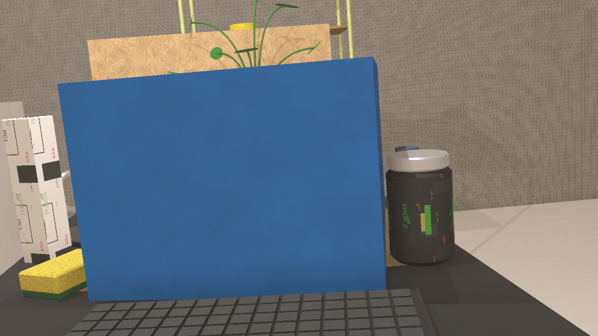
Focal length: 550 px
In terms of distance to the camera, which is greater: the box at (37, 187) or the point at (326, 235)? Farther: the box at (37, 187)
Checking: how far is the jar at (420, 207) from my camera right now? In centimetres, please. About 56.4 cm.
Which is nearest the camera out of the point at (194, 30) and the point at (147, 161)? The point at (147, 161), I think.
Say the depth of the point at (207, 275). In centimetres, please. Looks like 53.4 cm.
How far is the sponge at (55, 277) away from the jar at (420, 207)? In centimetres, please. Approximately 38.3 cm.
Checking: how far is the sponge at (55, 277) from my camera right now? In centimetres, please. 56.2 cm from the camera.
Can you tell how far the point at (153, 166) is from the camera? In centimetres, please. The camera is 52.4 cm from the point at (153, 166).
